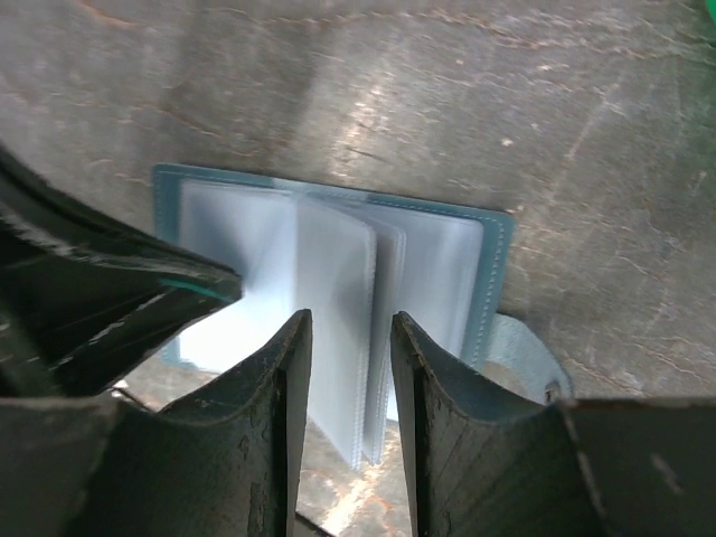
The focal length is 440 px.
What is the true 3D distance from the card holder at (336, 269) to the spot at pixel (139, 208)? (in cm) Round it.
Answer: 11 cm.
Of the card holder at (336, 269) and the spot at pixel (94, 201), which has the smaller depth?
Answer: The card holder at (336, 269).
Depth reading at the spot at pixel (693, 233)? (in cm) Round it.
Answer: 15 cm.
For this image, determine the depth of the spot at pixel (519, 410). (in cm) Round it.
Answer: 7 cm.
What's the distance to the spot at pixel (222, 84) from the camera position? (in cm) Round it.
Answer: 19 cm.
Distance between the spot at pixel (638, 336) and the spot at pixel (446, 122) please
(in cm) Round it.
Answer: 11 cm.
